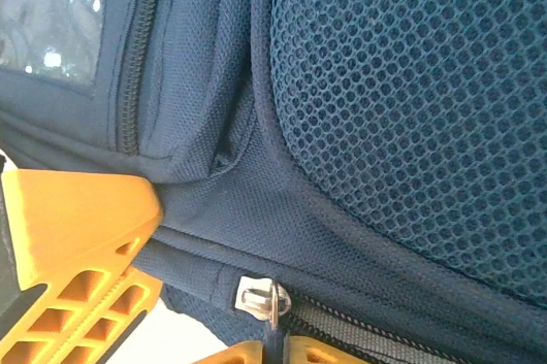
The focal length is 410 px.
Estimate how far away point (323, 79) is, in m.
0.085
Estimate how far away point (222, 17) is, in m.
0.100
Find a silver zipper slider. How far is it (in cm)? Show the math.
Location: (262, 297)
Edges: (238, 285), (287, 312)
Apparent size = sqrt((287 - 238)^2 + (312 - 285)^2) = 56 px
Actual size ≈ 1.5 cm
Distance from the camera = focal length * actual size / apparent size = 410 * 1.5 / 56 = 11.0 cm
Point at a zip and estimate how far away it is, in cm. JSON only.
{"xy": [138, 36], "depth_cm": 11.9}
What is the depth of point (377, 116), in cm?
8.0
